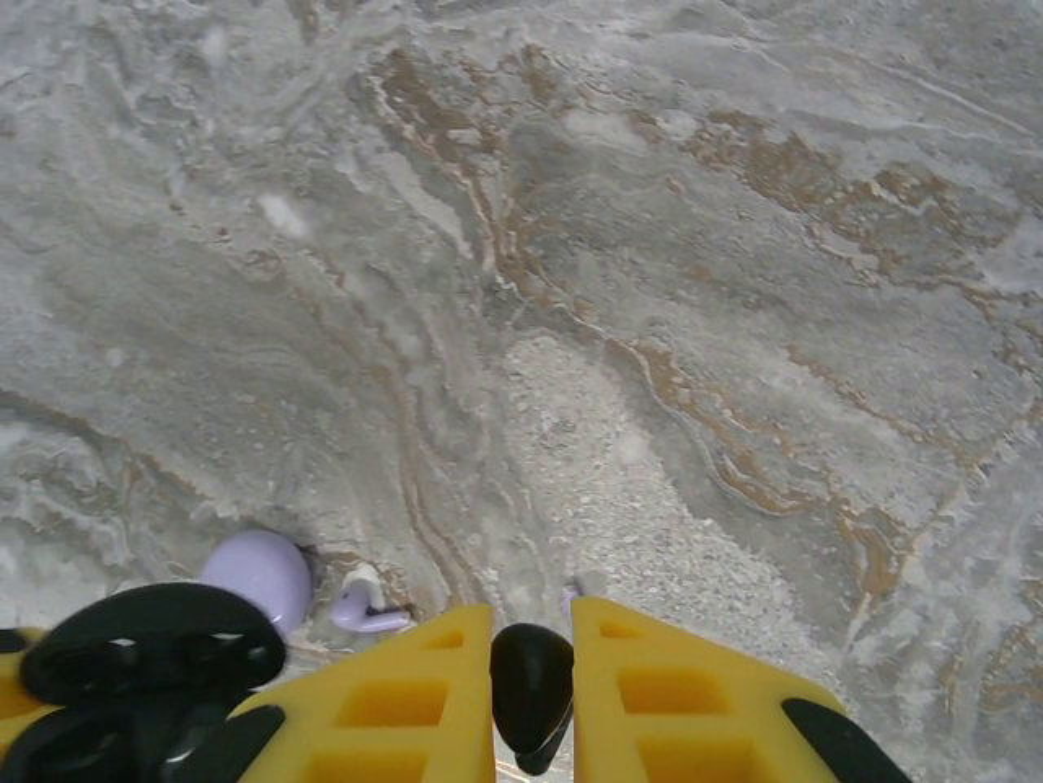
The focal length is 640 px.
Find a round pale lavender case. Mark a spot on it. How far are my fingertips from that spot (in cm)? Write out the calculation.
Where the fingertips would meet: pixel (530, 633), depth ≈ 9.3 cm
Round pale lavender case: pixel (258, 563), depth ≈ 26.2 cm
Forward = object depth − fingertip depth = 26.2 − 9.3 = 16.9 cm
Right of the fingertips ≈ -11.1 cm
Down from the fingertips ≈ 3.6 cm
Straight-line distance = √(forward² + right² + down²) = √(16.9² + (-11.1)² + 3.6²) = 20.5 cm
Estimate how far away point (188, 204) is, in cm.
32.3
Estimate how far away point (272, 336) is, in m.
0.299
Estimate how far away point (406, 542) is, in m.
0.268
